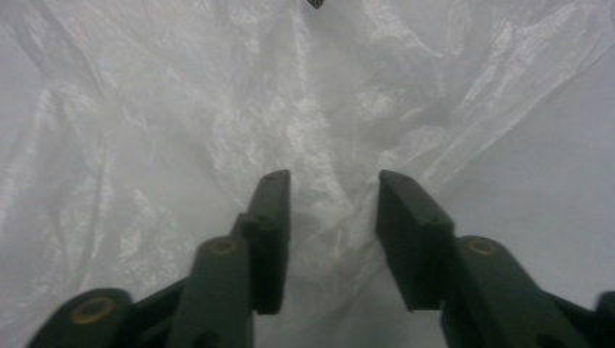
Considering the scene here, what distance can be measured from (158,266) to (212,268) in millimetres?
66

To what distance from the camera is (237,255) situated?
6.9 centimetres

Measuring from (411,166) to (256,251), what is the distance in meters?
0.081

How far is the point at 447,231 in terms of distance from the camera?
0.073m

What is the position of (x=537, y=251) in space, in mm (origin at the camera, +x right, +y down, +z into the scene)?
(91, 30, 123)

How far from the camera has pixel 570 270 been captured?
0.121 meters

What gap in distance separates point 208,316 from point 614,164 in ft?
0.525

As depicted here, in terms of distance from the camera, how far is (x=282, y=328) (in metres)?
0.114

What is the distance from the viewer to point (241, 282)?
62 millimetres

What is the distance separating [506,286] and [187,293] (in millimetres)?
59

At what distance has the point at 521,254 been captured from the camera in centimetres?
12.4

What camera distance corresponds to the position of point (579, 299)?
0.119m

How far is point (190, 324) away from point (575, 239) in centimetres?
14.3

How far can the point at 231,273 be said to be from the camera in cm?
6.4

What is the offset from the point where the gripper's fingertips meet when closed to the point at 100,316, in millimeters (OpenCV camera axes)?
(-45, 16, -58)

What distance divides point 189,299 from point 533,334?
0.057 metres

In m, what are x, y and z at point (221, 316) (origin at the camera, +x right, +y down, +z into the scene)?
(-0.015, 0.024, 0.054)

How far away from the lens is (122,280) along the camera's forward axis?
0.116m

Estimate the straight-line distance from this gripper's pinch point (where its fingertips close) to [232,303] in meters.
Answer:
0.062

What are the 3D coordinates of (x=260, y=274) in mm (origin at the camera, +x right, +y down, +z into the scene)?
(-11, 25, 78)
